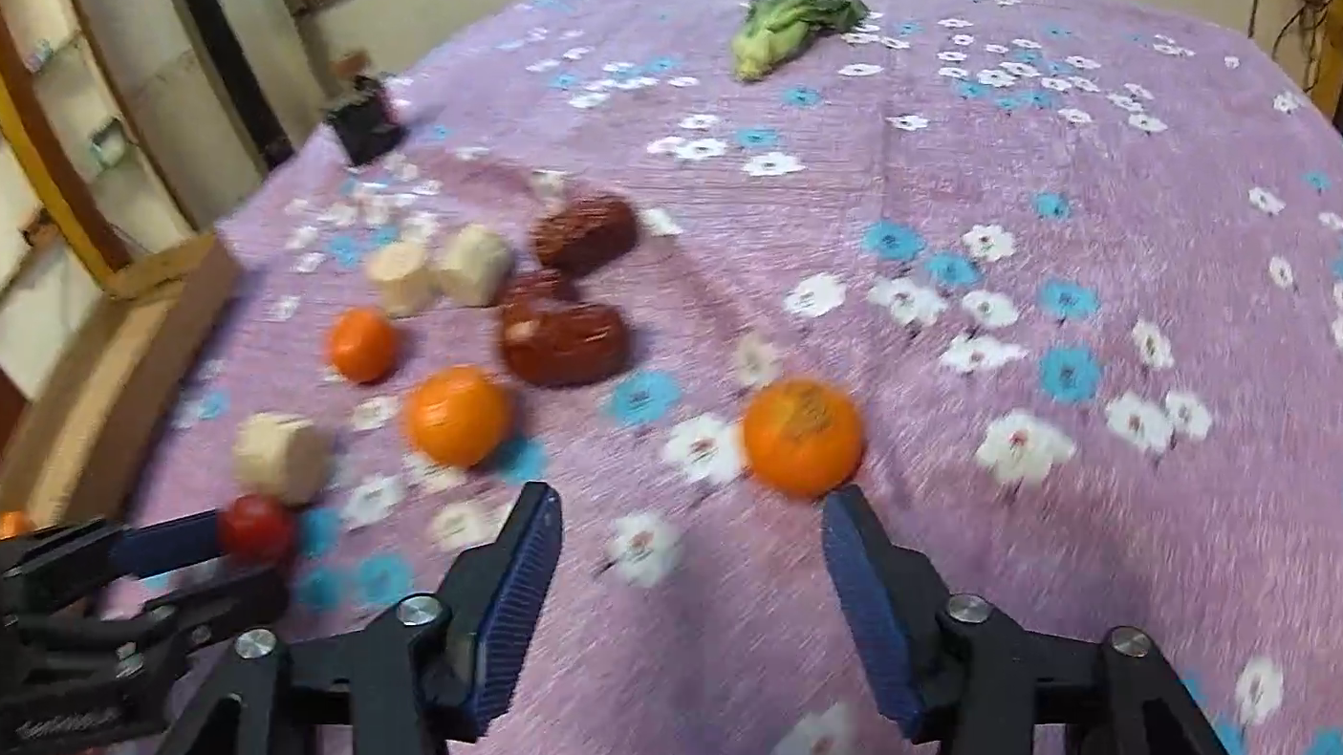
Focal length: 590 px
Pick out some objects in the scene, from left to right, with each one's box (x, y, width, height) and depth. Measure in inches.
- beige cylindrical piece: [233, 413, 99, 93]; 6.9 in
- orange fruit: [326, 307, 73, 77]; 8.5 in
- small black box: [326, 74, 79, 91]; 15.1 in
- beige cylindrical piece: [365, 241, 73, 78]; 9.5 in
- orange fruit: [405, 365, 108, 102]; 6.7 in
- beige cylindrical piece: [437, 224, 76, 83]; 9.1 in
- dried red date: [531, 195, 107, 81]; 9.0 in
- orange fruit: [742, 378, 123, 121]; 5.7 in

